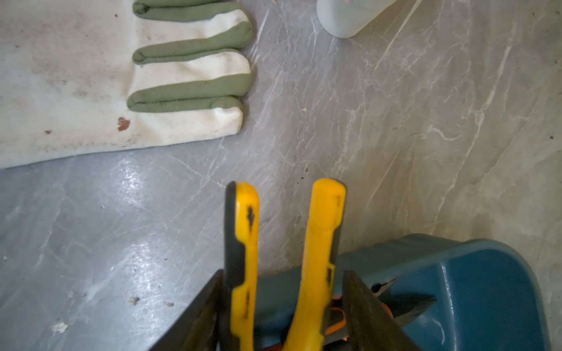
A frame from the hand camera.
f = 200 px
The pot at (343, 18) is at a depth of 16 centimetres.
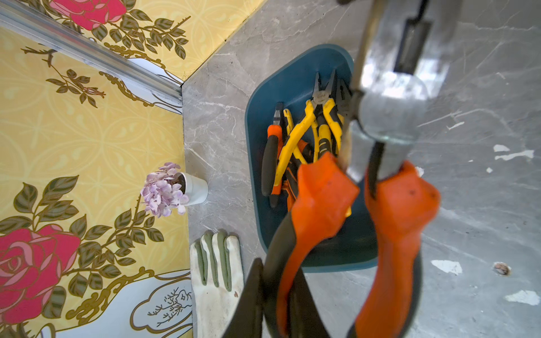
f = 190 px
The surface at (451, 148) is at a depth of 20 centimetres.
